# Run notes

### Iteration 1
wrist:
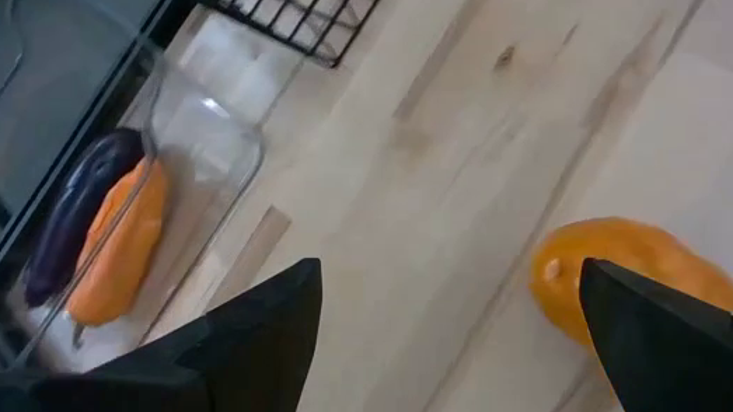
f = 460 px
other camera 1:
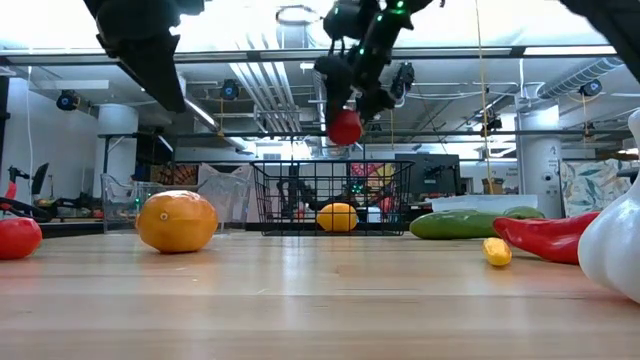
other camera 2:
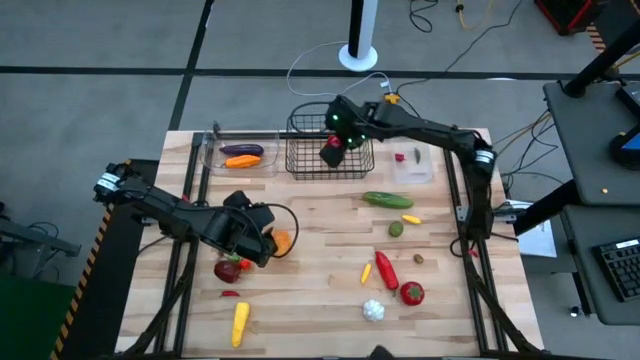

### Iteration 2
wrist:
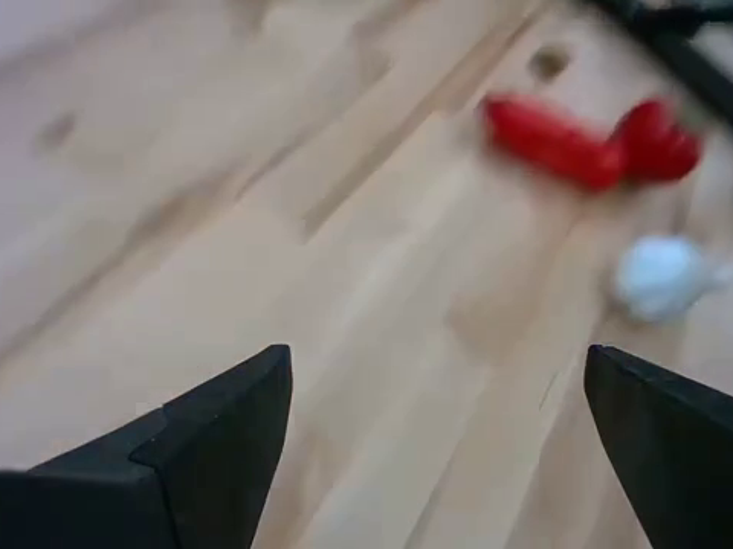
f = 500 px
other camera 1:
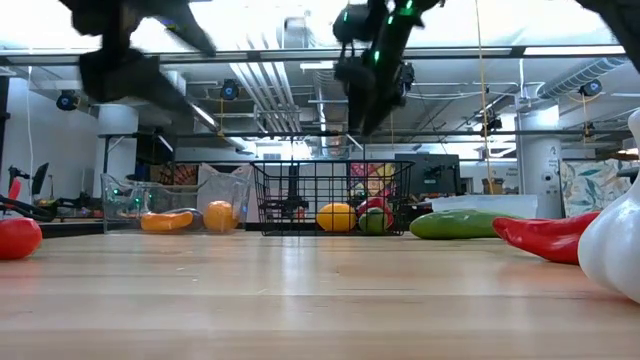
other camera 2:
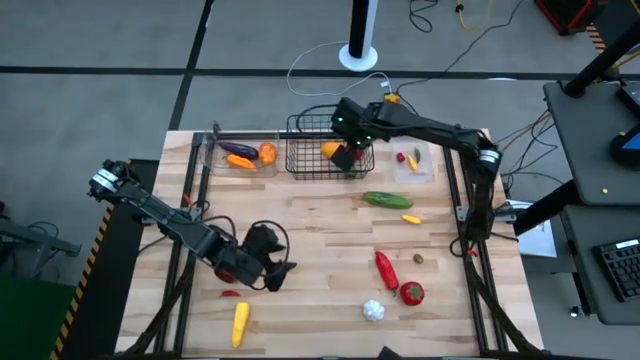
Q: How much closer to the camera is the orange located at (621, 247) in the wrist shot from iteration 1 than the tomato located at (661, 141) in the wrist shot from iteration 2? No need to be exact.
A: 17 cm
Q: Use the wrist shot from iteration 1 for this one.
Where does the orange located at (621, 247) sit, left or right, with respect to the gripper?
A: Right
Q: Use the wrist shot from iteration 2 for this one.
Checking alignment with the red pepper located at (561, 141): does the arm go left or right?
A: Right
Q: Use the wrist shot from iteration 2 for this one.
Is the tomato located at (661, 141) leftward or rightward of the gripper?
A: Right
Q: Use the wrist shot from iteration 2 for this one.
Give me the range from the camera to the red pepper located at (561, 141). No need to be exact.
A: About 36 cm
